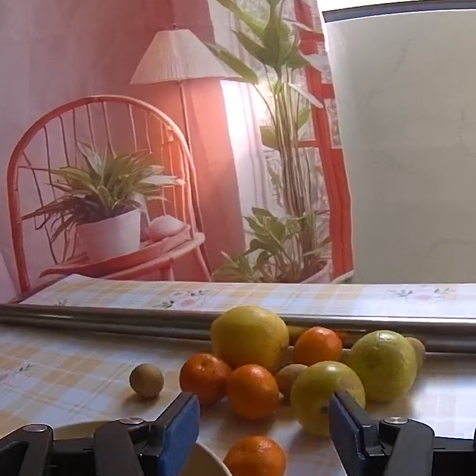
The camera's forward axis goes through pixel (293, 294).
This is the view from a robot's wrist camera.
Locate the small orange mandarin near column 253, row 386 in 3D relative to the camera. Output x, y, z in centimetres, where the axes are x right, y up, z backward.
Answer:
-0.8, -5.8, -28.4
